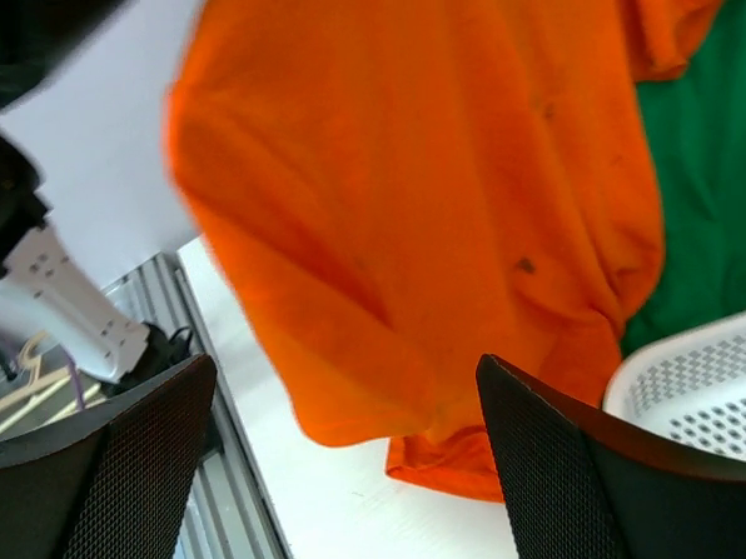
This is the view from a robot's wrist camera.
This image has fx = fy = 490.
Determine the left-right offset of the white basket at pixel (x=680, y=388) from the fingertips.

Right: 28.7 centimetres

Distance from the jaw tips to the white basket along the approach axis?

About 12.6 centimetres

